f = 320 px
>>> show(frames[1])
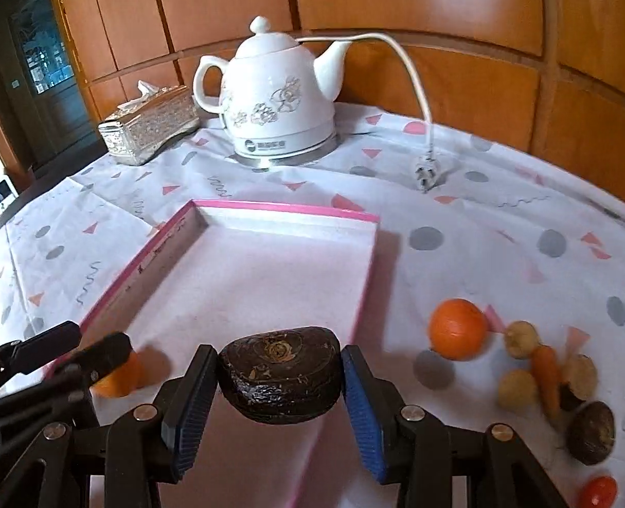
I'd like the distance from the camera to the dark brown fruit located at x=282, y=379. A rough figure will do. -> 98 millimeters
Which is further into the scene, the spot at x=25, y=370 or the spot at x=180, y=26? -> The spot at x=180, y=26
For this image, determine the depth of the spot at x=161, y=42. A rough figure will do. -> 588 millimeters
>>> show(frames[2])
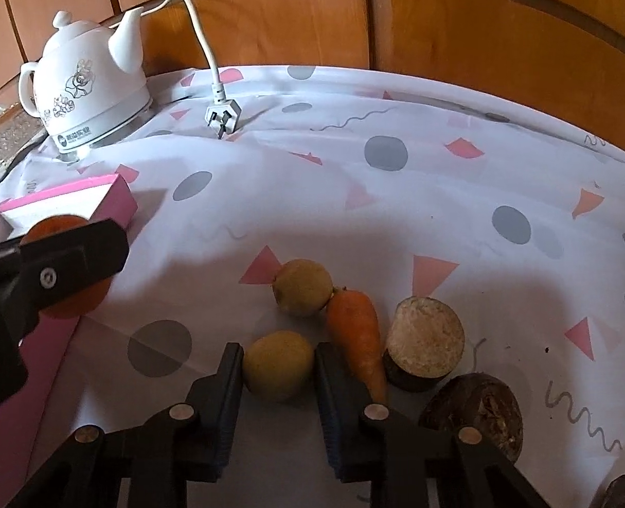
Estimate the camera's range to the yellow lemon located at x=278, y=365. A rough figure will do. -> 102 millimeters
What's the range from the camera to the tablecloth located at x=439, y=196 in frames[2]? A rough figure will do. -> 192 millimeters
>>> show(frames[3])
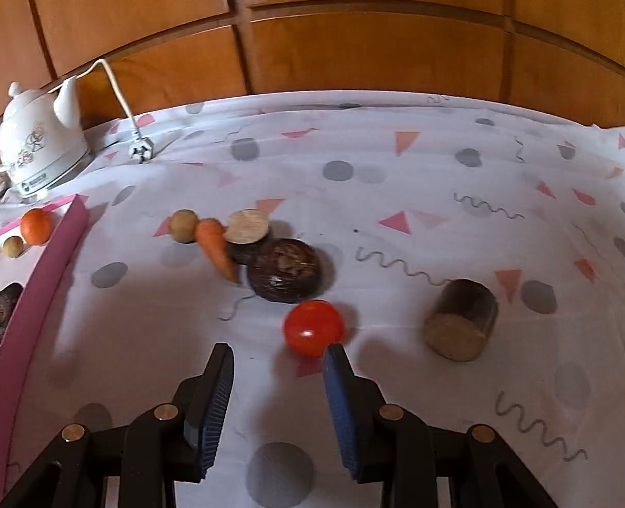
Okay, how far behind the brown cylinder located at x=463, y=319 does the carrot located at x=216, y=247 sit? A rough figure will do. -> 72 millimeters
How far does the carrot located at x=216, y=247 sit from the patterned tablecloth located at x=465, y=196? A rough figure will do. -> 209 millimeters
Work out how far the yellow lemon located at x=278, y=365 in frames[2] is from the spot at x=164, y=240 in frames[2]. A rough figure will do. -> 109 millimeters
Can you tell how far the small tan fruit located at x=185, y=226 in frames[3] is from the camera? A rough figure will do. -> 213 millimeters
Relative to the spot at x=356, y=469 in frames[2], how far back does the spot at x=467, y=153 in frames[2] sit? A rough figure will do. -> 129 millimeters
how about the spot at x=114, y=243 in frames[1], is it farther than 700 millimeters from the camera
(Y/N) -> N
